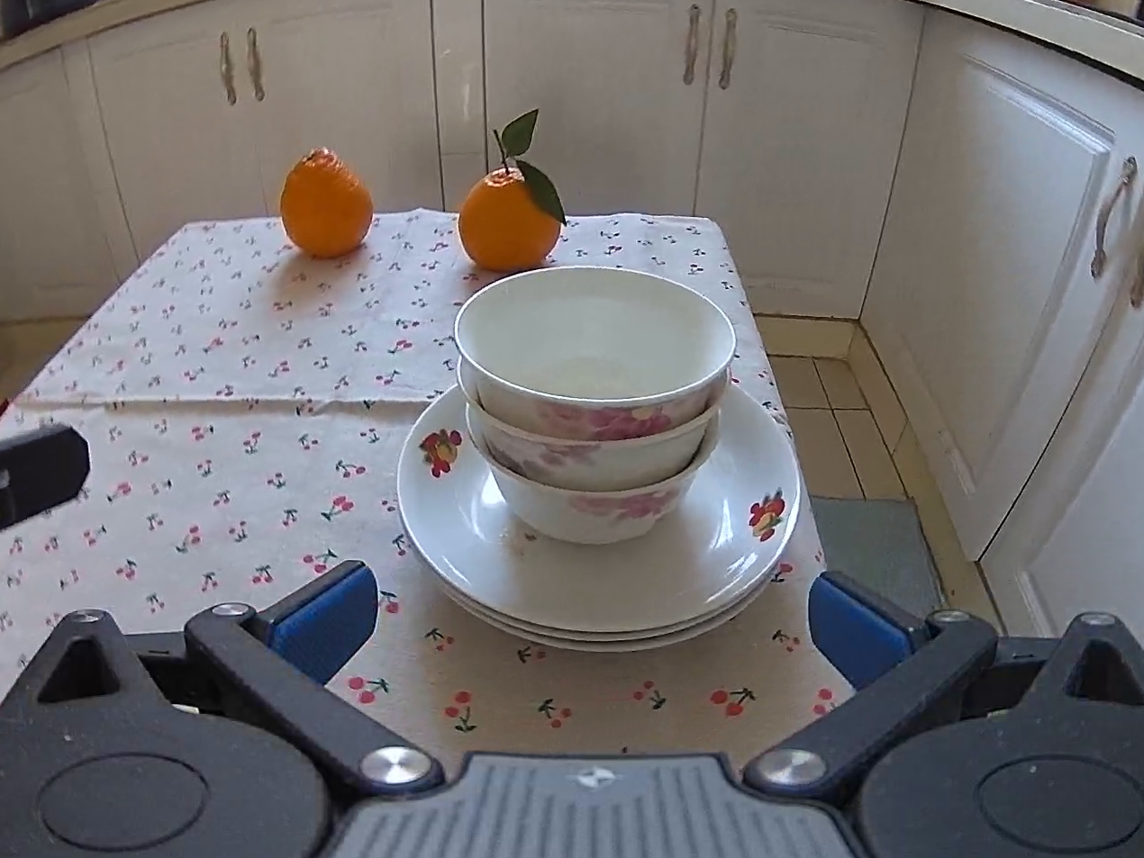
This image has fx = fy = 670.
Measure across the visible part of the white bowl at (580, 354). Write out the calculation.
Actual size ≈ 10.7 cm
Edge pixels: (459, 353), (732, 353)
Apparent size = 732 - 459 = 273 px
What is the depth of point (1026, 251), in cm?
71.8
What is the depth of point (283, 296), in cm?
49.7
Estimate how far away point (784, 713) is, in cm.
25.2
